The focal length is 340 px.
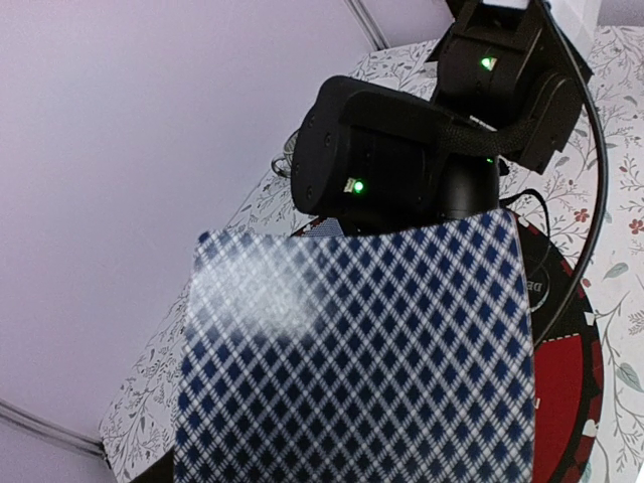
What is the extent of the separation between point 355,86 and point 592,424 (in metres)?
0.287

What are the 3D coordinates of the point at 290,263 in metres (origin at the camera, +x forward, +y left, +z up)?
(0.063, 0.005, -0.005)

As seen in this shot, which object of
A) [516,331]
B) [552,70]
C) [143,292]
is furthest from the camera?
[143,292]

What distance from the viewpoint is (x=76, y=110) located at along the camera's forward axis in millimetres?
439

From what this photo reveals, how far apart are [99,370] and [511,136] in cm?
69.8

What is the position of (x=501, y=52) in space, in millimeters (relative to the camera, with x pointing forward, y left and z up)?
(137, -91, 91)

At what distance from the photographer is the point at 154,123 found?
1.754ft

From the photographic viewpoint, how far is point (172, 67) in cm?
53.3

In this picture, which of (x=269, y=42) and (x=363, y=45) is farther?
(x=363, y=45)

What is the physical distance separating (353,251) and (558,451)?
267 millimetres

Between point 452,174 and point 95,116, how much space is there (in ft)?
1.822

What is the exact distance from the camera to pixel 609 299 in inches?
8.82

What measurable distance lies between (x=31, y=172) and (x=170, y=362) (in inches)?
15.28

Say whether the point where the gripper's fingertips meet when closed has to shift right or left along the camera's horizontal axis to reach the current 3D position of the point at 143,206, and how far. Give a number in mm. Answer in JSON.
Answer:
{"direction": "left", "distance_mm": 309}

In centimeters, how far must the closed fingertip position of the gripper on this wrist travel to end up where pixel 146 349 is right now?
60.3

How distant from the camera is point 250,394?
0.174 ft

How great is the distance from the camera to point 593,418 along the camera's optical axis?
0.180 metres

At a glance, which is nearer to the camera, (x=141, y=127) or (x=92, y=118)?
(x=92, y=118)

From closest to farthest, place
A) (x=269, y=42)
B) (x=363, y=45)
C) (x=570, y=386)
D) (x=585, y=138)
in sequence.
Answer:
(x=570, y=386) → (x=585, y=138) → (x=269, y=42) → (x=363, y=45)

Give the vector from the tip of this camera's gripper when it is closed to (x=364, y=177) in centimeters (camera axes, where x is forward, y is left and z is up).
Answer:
(5.0, -1.9, 7.7)

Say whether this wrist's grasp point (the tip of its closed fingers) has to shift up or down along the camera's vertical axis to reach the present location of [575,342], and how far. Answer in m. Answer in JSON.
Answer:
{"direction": "down", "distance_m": 0.037}

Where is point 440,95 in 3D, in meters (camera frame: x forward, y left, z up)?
(0.184, -0.072, 0.084)

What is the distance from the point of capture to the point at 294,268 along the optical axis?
6.2 cm

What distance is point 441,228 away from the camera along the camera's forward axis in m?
0.057

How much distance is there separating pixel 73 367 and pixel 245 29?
2.426 feet

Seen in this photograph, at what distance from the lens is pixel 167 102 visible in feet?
1.780

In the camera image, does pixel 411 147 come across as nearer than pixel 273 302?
No
